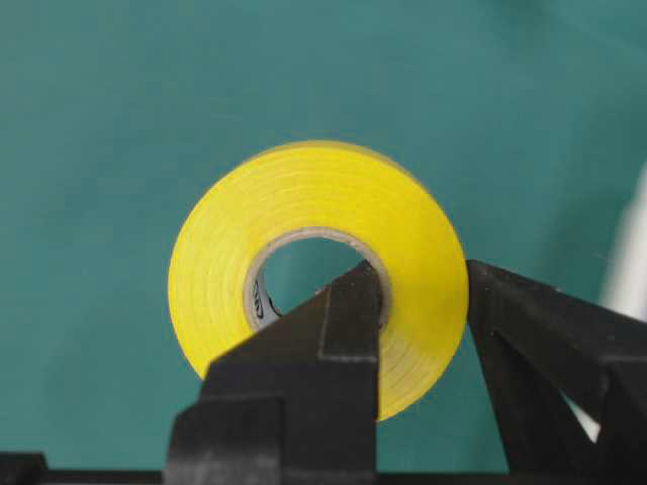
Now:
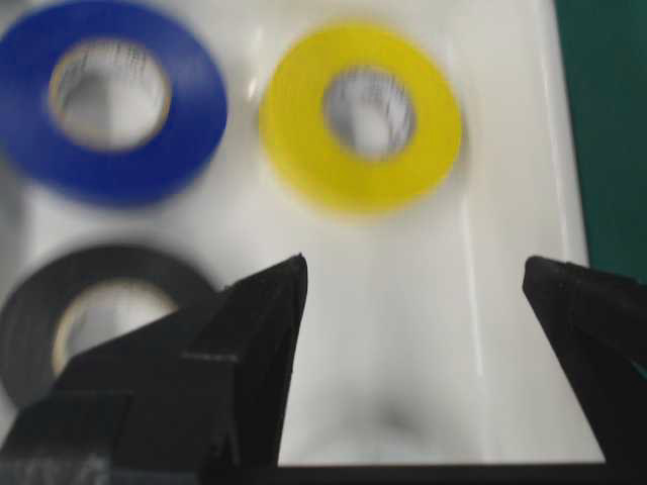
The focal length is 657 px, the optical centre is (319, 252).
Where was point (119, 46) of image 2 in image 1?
out of view
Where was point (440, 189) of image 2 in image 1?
out of view
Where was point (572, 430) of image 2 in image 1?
out of view
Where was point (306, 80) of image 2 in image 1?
out of view
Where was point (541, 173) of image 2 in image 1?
out of view
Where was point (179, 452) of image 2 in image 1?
on the gripper
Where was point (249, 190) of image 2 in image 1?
out of view
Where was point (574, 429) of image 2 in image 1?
out of view
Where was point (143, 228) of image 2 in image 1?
out of view
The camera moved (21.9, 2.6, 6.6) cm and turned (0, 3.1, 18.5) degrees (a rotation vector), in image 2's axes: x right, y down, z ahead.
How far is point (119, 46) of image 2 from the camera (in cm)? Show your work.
Match in image 1: out of view, so can't triangulate
Depth by eye ≈ 21.1 cm
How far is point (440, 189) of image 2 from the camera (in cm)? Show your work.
Match in image 1: out of view, so can't triangulate
Depth by eye ≈ 26.1 cm
